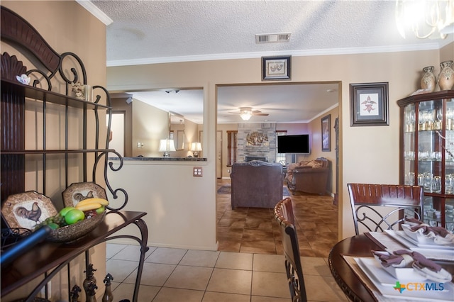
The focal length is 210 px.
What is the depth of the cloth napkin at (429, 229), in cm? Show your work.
Opposite edges: (405, 220), (453, 235)
True span ≈ 25.7 cm
Span in the image = sqrt((453 - 405)^2 + (235 - 220)^2) = 50 px
Distance = focal length * true span / span in the image = 210 * 25.7 / 50 = 107.9 cm
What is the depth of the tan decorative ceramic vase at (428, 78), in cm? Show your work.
Opposite edges: (429, 65), (429, 91)
True span ≈ 25.8 cm
Span in the image = 91 - 65 = 26 px
Distance = focal length * true span / span in the image = 210 * 25.8 / 26 = 208.4 cm
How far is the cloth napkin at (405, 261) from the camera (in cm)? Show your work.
Opposite edges: (376, 256), (436, 263)
True span ≈ 22.6 cm
Span in the image = sqrt((436 - 376)^2 + (263 - 256)^2) = 60 px
Distance = focal length * true span / span in the image = 210 * 22.6 / 60 = 79.1 cm
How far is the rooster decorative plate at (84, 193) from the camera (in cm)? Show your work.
Opposite edges: (62, 197), (105, 189)
True span ≈ 28.0 cm
Span in the image = sqrt((105 - 62)^2 + (197 - 189)^2) = 44 px
Distance = focal length * true span / span in the image = 210 * 28.0 / 44 = 133.6 cm
